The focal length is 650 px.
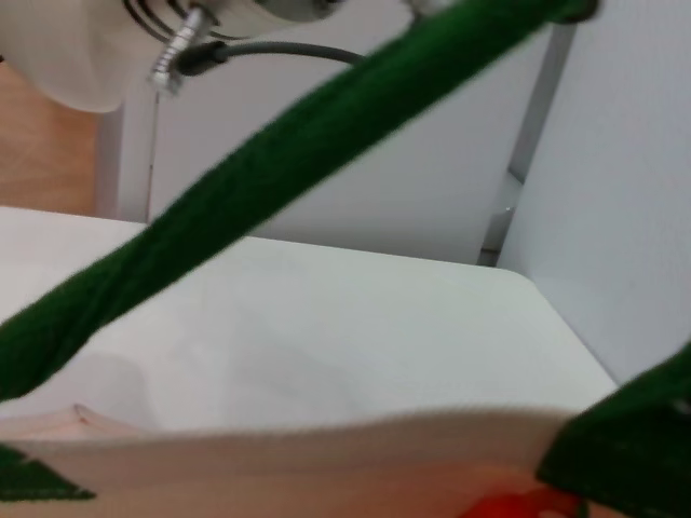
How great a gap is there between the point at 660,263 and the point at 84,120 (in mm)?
2754

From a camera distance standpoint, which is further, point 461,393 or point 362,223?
point 362,223

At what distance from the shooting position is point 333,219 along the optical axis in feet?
2.356

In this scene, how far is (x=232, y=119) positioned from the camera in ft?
2.119

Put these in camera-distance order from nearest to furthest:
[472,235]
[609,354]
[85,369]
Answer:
[85,369]
[609,354]
[472,235]

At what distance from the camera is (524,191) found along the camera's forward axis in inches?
30.09

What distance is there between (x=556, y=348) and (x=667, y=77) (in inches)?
9.89

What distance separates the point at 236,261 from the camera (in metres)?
0.618

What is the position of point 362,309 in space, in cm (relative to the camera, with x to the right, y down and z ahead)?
(0.9, 4.4, 58.8)

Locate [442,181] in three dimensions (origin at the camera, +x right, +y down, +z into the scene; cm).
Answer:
(10.0, -8.8, 72.8)

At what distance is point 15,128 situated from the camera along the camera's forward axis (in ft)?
8.501

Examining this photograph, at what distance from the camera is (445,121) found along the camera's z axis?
0.697 metres

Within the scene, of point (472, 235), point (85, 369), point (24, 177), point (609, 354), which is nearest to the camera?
point (85, 369)

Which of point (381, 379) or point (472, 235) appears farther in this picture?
point (472, 235)

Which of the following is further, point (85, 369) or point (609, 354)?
point (609, 354)

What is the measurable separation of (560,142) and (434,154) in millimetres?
134

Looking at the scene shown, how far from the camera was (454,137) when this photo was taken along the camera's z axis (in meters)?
0.708

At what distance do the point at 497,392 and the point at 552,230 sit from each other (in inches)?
10.00

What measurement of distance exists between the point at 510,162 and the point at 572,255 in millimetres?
142

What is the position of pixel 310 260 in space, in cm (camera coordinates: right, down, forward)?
(-4.2, 0.0, 65.3)

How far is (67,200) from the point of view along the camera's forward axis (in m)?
2.141

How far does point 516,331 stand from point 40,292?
0.409 metres

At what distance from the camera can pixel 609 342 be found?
60.1cm
